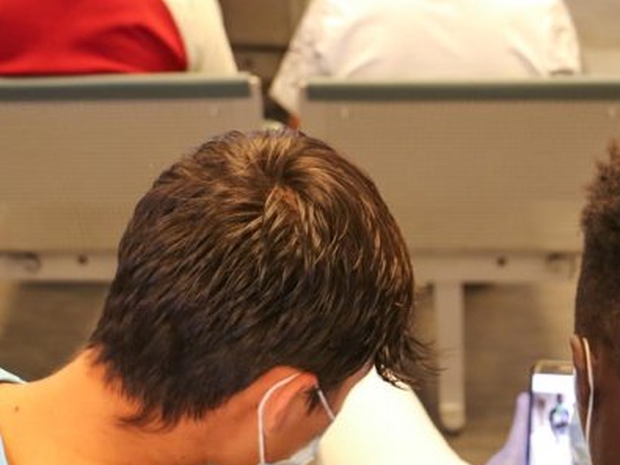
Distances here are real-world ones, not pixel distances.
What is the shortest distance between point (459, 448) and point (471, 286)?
0.63 meters

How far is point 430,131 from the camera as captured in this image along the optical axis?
6.57ft

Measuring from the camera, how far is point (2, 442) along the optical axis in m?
0.94

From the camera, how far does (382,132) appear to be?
2.01 m

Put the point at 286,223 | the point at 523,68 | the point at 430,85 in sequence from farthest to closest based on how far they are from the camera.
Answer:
the point at 523,68 > the point at 430,85 > the point at 286,223

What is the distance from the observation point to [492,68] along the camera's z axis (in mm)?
2257

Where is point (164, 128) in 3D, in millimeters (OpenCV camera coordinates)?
(-260, -186, 1966)

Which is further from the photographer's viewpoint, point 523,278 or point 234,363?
point 523,278

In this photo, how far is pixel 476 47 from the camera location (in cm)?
223

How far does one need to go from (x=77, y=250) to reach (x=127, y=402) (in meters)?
1.37

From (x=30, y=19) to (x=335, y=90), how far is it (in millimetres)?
695

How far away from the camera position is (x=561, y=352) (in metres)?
2.64

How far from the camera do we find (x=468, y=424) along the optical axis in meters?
2.44

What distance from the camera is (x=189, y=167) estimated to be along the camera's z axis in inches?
37.0

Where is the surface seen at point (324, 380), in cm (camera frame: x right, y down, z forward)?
(1, 13, 95)

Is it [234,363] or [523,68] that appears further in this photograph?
[523,68]

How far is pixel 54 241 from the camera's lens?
2231 millimetres

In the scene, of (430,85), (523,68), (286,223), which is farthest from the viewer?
(523,68)

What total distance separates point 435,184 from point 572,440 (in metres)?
0.68

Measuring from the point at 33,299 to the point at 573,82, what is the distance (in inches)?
61.1

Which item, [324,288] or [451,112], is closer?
[324,288]

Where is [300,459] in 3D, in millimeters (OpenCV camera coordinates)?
(-10, 234, 1154)

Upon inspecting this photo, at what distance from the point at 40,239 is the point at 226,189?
55.4 inches
